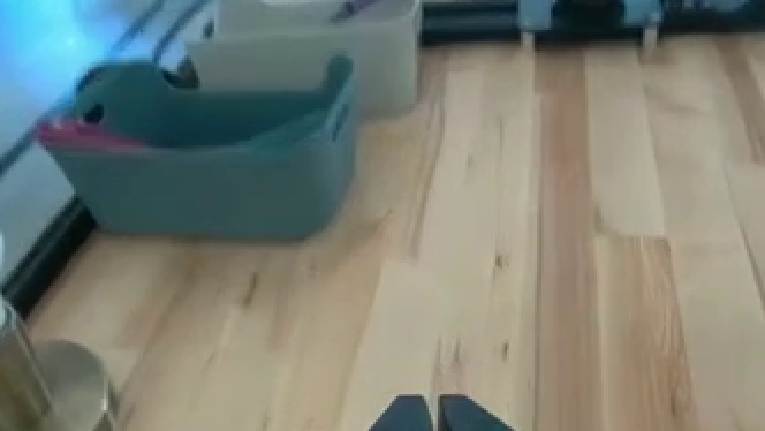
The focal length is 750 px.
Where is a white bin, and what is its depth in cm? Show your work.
Position in the image: (266, 47)
Endpoints: (187, 50), (418, 50)
Size in pixels = 418 - 187 = 231 px
Real size ≈ 18.4 cm
Distance from the camera = focal length * real size / size in pixels = 750 * 18.4 / 231 = 59.7 cm
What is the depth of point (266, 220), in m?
0.504
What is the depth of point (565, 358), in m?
0.409
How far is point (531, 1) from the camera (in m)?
0.701
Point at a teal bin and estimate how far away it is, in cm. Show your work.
Position in the image: (240, 162)
Endpoints: (54, 154), (353, 147)
Size in pixels = sqrt((353 - 54)^2 + (154 - 147)^2) = 299 px
Real size ≈ 20.0 cm
Distance from the camera = focal length * real size / size in pixels = 750 * 20.0 / 299 = 50.2 cm
